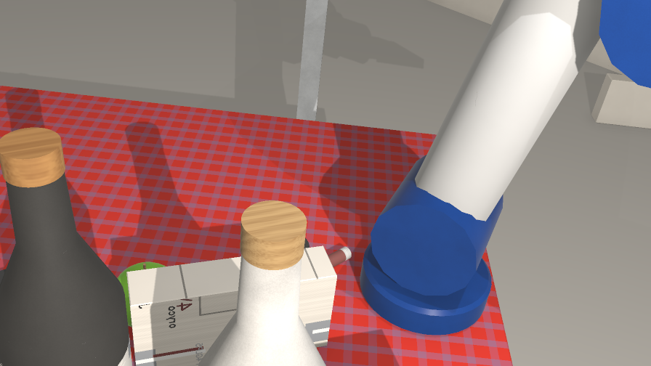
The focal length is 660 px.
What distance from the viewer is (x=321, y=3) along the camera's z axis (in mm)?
1648

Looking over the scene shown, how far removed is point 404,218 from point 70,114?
1.823 ft

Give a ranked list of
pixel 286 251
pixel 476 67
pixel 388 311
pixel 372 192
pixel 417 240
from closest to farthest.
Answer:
pixel 286 251 → pixel 476 67 → pixel 417 240 → pixel 388 311 → pixel 372 192

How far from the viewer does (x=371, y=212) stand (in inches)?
32.07

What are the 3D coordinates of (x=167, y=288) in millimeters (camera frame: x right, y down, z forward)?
(-131, 88, 548)

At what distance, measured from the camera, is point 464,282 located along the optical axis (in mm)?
610

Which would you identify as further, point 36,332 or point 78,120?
point 78,120

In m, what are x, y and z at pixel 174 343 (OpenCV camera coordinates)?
(-0.130, 0.138, 0.568)

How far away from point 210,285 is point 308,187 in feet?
1.009

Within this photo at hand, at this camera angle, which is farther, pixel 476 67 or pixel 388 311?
pixel 388 311

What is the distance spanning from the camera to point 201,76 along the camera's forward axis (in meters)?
2.768

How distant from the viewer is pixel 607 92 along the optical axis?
269.8 centimetres

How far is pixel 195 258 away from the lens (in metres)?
0.715

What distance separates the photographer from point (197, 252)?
2.376 feet

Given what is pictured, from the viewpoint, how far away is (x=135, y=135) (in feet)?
2.963

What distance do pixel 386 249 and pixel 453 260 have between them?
2.59 inches

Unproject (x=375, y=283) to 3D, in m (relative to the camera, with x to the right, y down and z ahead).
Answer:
(0.050, 0.101, 0.664)

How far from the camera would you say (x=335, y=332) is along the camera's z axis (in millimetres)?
650

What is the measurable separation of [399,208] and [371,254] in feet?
0.363

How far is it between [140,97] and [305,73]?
41.39 inches

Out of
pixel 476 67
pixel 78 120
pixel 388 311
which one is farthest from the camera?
pixel 78 120

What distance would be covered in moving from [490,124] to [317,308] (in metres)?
0.223

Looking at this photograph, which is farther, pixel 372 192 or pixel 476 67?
pixel 372 192
